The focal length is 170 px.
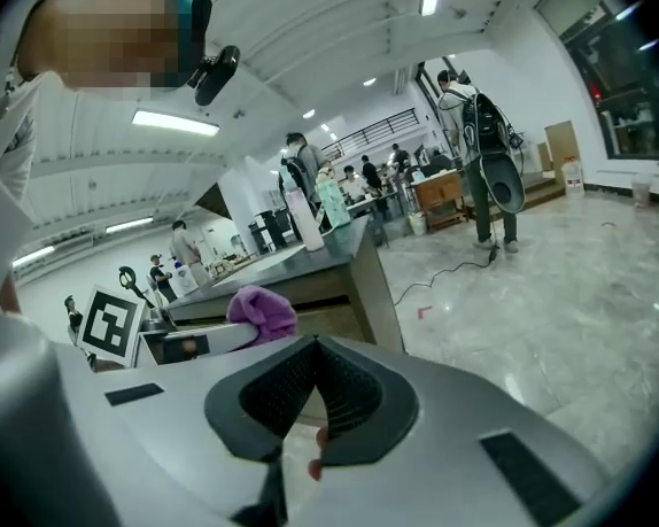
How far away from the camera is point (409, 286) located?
143.7 cm

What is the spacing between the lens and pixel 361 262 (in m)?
0.345

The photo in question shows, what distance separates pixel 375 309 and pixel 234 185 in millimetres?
4147

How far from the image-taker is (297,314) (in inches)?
12.76

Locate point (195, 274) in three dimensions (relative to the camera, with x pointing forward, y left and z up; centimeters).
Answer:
(229.0, 208.2, -21.2)

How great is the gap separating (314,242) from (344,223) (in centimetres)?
27.6

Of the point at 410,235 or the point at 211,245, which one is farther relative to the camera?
the point at 211,245

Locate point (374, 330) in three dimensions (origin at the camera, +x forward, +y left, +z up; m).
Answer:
(0.307, -0.083, -0.122)

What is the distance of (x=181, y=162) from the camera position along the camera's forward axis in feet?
6.860

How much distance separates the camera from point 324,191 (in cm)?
56.3

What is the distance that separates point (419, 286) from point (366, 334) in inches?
50.16

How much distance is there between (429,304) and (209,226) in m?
5.002

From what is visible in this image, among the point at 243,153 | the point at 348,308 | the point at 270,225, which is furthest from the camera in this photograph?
the point at 243,153

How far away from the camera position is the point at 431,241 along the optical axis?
82.78 inches

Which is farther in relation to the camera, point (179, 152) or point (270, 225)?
point (179, 152)

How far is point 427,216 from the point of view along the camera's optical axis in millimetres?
2411

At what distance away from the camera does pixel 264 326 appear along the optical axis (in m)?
0.187

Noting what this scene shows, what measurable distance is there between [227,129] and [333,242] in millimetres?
3308

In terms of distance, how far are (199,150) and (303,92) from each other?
2072 mm

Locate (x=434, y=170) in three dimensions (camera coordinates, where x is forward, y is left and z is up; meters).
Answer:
(2.409, -1.749, 1.487)

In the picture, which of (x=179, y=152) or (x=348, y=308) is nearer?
(x=348, y=308)

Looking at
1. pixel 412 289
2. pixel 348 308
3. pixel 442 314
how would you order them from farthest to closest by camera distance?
pixel 412 289, pixel 442 314, pixel 348 308

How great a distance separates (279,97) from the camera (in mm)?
1798
